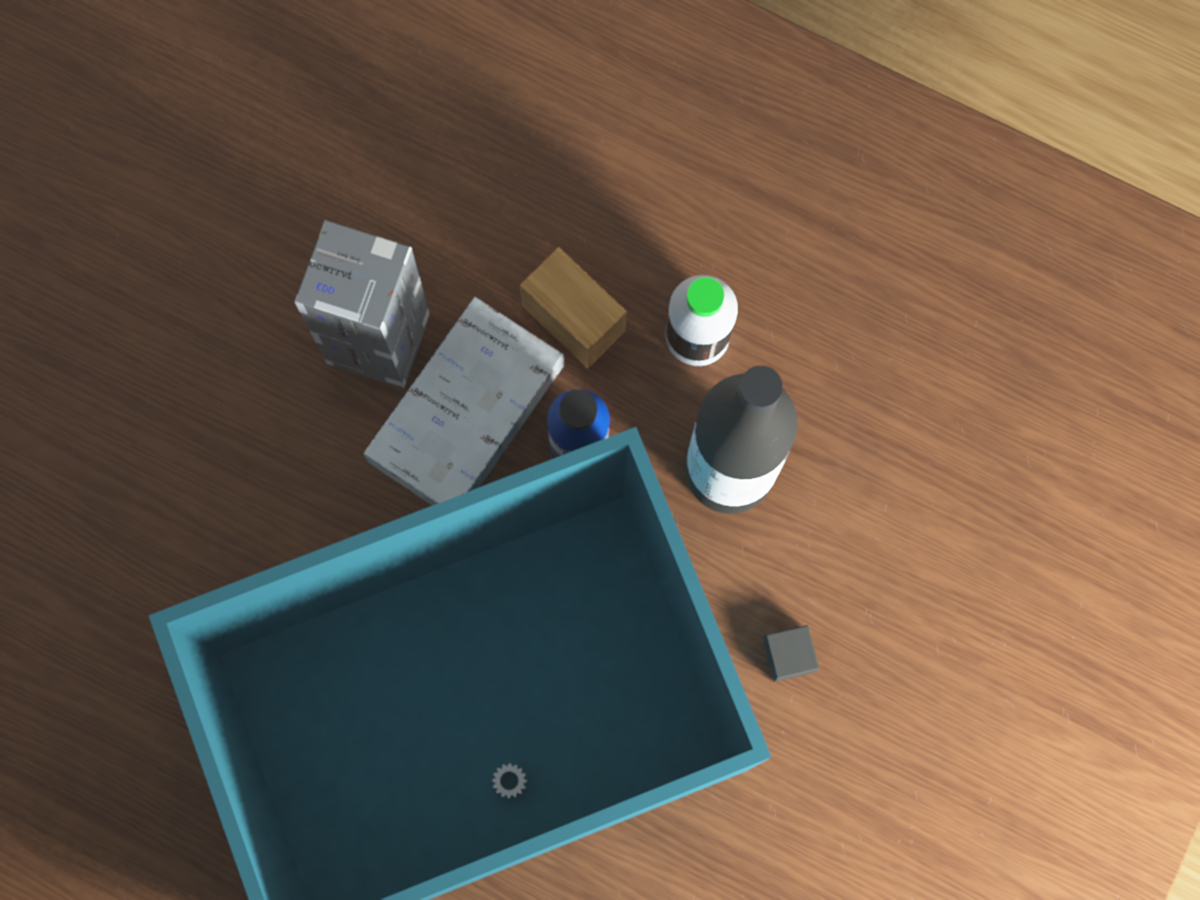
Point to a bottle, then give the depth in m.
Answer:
[576, 421], 1.548 m

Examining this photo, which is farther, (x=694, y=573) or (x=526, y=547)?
(x=526, y=547)

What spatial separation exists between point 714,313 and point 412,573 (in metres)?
0.327

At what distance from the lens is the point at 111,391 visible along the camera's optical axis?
66.24 inches

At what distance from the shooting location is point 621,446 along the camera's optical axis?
1.452 meters

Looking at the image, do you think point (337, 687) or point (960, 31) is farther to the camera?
point (960, 31)

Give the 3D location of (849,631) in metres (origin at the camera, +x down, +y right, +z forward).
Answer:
(0.152, 0.209, 1.646)

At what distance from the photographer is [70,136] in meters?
1.729

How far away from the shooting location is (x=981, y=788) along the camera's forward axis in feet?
5.317

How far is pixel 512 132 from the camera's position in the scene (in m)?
1.734

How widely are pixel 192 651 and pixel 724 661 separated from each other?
40.5cm

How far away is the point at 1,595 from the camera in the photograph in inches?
64.80

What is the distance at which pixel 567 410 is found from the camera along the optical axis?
1.550 meters

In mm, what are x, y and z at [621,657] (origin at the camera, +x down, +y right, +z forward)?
(173, 18, 1637)

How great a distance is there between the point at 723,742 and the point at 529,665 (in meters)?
0.172

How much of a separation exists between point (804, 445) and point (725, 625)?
0.169 meters

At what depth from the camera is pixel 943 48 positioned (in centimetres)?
240.3

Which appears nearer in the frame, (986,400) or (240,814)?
(240,814)
